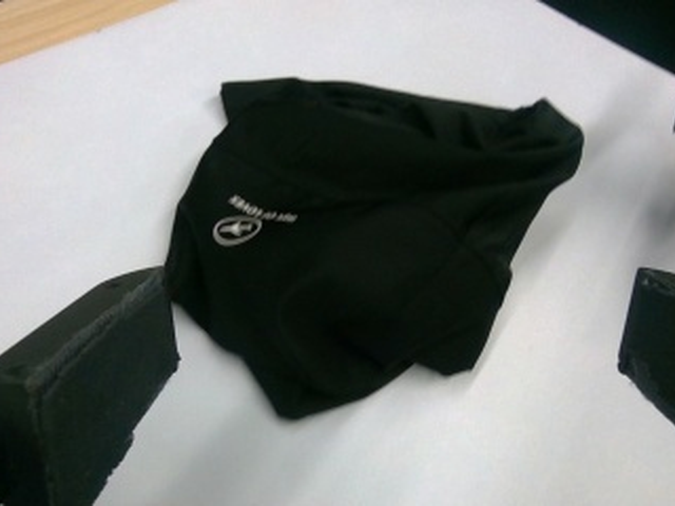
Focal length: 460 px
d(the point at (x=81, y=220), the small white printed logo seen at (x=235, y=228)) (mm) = 97
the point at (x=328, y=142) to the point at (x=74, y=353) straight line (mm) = 206
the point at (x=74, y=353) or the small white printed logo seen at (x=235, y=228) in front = point at (x=74, y=353)
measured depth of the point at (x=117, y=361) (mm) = 71
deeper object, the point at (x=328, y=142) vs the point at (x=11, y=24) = point at (x=11, y=24)
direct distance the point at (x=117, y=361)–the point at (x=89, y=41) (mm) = 353
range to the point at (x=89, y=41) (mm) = 342
